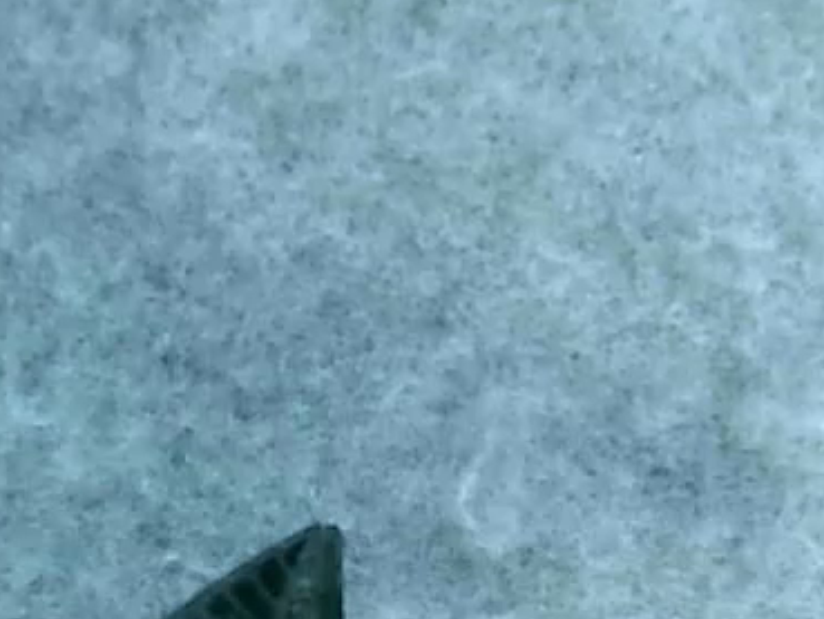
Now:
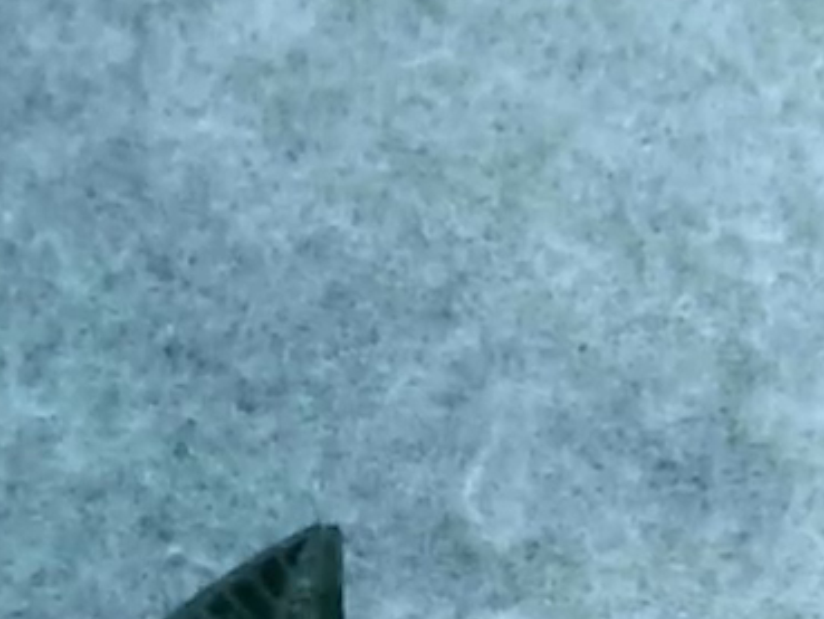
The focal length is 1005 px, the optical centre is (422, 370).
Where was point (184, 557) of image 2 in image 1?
[181, 564]
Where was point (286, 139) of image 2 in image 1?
[282, 151]
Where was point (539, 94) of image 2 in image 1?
[531, 106]
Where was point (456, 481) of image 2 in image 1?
[451, 488]
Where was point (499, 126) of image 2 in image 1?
[492, 137]
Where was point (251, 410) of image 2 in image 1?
[247, 418]
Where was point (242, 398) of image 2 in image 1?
[238, 407]
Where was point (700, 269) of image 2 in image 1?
[691, 277]
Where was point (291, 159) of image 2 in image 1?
[286, 170]
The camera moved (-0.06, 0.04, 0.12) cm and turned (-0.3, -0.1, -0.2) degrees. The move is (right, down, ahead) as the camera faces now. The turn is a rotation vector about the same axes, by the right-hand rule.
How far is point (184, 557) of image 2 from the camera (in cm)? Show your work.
In image 1: (181, 564)
Lens distortion: small
With the camera's turn undone = (181, 564) rotated by (0.3, 0.1, 0.2) degrees = (182, 558)
Parallax in x = 182 − 184 = -2 px, too small to triangulate
Depth ≈ 13.0 cm
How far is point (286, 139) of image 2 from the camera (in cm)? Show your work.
In image 1: (282, 151)
Lens distortion: small
With the camera's turn undone = (282, 151) rotated by (0.3, 0.1, 0.2) degrees = (284, 145)
Parallax in y = 145 − 139 = 6 px, too small to triangulate
Depth ≈ 13.1 cm
